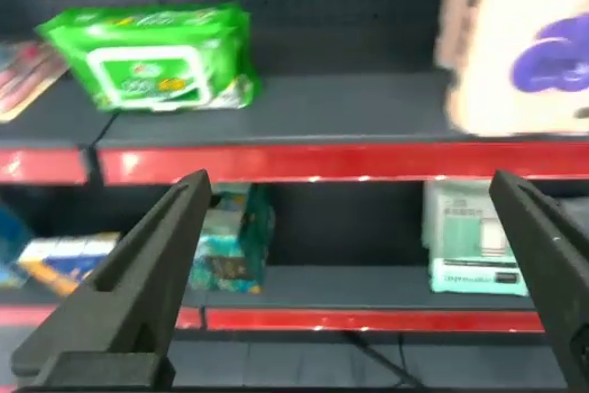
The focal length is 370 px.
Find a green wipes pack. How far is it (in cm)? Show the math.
Pixel: (157, 57)
Edge pixels: (67, 60), (248, 56)
Size in pixels = √((248 − 67)² + (60 − 56)²) = 181 px
True size ≈ 18.6 cm
Depth = focal length × true size ÷ size in pixels = 370 × 18.6 ÷ 181 = 38.0 cm
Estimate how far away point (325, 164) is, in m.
0.39
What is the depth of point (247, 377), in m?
0.91
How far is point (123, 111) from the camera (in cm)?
43.3
